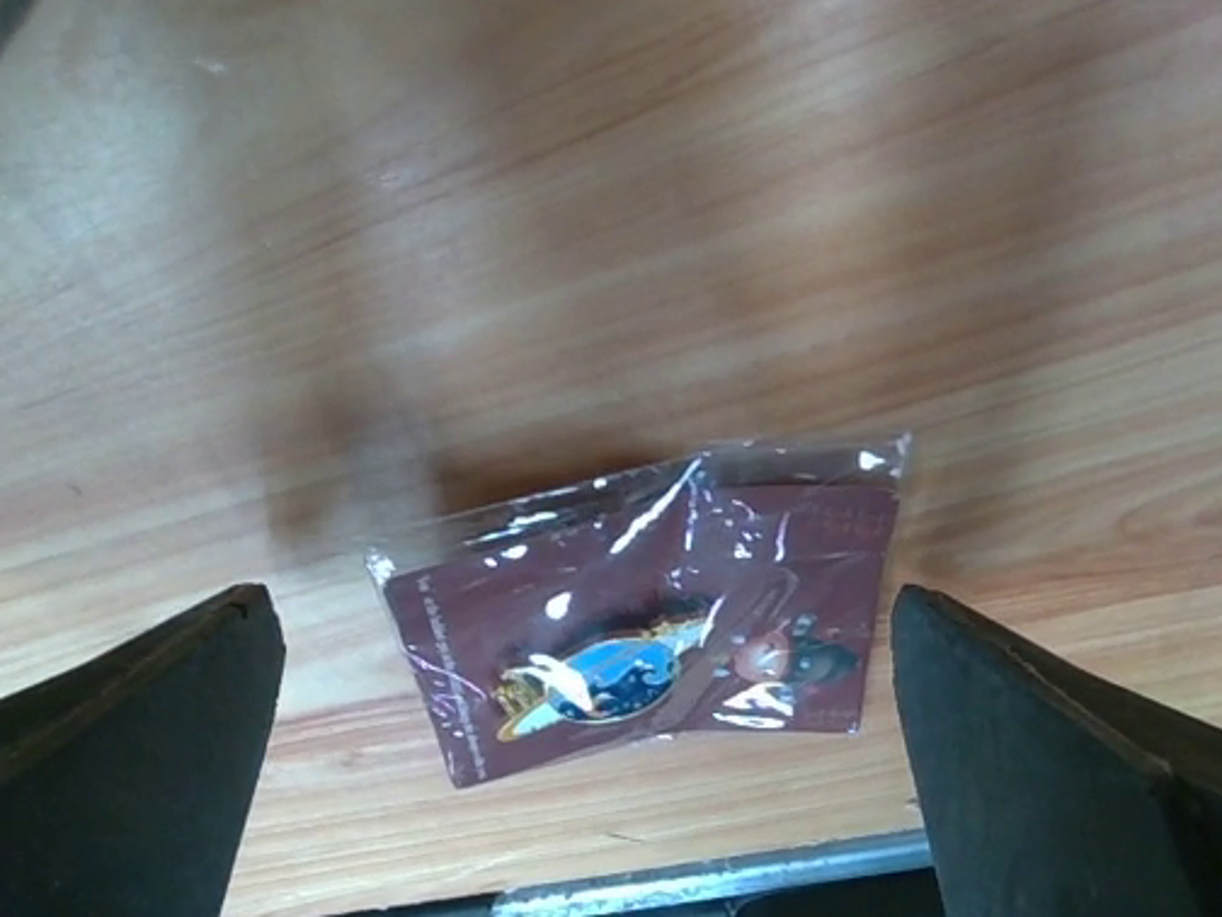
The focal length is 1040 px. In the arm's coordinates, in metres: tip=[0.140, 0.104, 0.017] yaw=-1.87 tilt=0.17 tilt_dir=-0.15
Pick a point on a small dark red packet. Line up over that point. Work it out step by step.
Small dark red packet: at (636, 605)
Where the gripper would land: (544, 609)
Error right in the image ≈ 0.013 m
Error up in the image ≈ 0.000 m
Image right, in the arm's axes = (cos(yaw), sin(yaw)) = (cos(-1.87), sin(-1.87)) = (-0.295, -0.956)
Image up, in the arm's axes = (-sin(yaw), cos(yaw)) = (0.956, -0.295)
Move = error right × image right + error up × image up = 0.013 × (-0.295, -0.956) + 0.000 × (0.956, -0.295) = (-0.004, -0.012) m
Goal = tip + move = (0.140, 0.104) + (-0.004, -0.012) = (0.136, 0.092) m
Length of the move = √((-0.004)² + (-0.012)²) = 0.013 m
Lined up before the move (within 0.02 m)? 0.013 < 0.02, so yes
